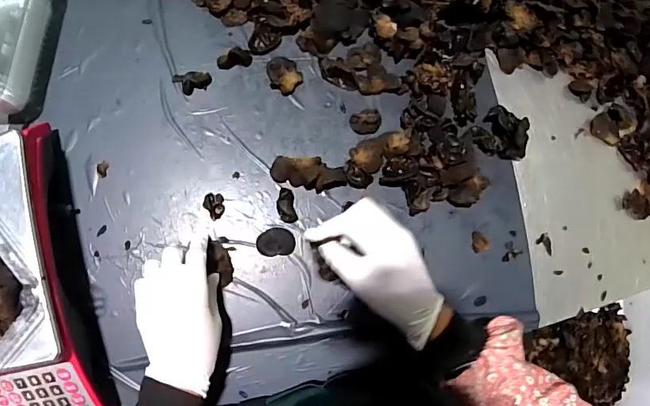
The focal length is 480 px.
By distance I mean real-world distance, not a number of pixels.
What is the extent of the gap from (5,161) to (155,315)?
8.07 inches

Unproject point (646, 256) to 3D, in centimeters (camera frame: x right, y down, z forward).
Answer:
(43.9, 6.1, 55.0)

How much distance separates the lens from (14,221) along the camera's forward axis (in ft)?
1.21

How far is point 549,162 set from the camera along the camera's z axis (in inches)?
21.41

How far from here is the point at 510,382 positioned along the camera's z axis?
0.36m

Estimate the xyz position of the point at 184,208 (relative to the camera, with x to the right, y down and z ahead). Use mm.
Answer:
(-146, 4, 491)

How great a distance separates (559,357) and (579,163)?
553 mm

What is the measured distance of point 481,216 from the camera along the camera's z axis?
0.52m

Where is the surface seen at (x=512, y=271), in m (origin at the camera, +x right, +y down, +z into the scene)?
(0.215, 0.075, 0.520)

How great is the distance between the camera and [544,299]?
0.52 m

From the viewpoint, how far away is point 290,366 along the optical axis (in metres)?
0.49

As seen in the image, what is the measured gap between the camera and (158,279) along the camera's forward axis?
420 millimetres

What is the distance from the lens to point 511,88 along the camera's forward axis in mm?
550

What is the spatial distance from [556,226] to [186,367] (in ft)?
1.45

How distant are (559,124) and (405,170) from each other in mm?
227

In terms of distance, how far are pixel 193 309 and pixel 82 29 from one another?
0.37 m

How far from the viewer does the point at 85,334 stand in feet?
1.43

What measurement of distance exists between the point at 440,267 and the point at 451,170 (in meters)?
0.10
